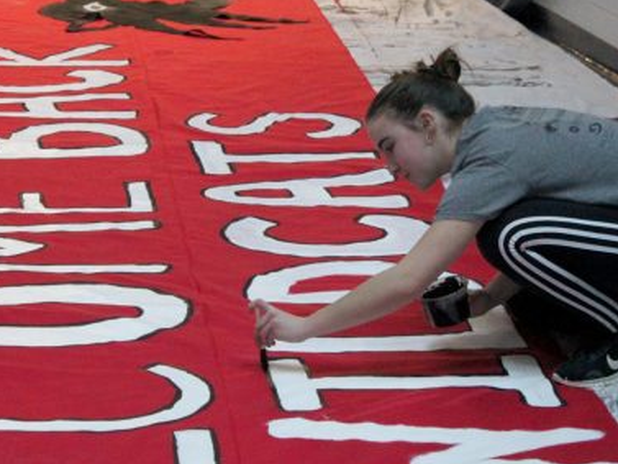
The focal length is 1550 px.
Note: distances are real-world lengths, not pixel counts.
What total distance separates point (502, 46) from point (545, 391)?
3204 millimetres

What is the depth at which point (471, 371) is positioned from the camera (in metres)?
3.04

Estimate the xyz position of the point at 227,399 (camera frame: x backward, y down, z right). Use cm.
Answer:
(-289, 31, -15)

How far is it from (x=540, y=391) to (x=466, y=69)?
278cm

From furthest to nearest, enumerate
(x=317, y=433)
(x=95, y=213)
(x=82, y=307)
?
(x=95, y=213) > (x=82, y=307) > (x=317, y=433)

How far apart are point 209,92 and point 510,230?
7.91 ft

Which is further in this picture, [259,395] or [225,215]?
[225,215]

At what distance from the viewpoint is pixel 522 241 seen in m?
2.83

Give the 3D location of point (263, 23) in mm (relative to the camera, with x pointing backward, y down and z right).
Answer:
(-6116, -823, -181)

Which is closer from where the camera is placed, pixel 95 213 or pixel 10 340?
pixel 10 340

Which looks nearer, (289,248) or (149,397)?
(149,397)

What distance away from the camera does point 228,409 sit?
9.34 ft

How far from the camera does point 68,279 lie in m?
3.48

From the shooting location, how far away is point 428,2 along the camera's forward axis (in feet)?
22.0

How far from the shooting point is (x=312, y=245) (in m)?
3.73

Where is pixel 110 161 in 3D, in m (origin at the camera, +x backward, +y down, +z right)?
(-4.34, -0.20, -0.56)

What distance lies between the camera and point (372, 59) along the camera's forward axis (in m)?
5.65

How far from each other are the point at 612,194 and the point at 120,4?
3.93 m

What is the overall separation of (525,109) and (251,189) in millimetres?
1305

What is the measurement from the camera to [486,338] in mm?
3187

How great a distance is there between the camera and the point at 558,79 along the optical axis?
5.50 m

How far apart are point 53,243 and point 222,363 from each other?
32.6 inches

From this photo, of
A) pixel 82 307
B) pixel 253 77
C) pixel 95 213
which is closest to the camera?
pixel 82 307
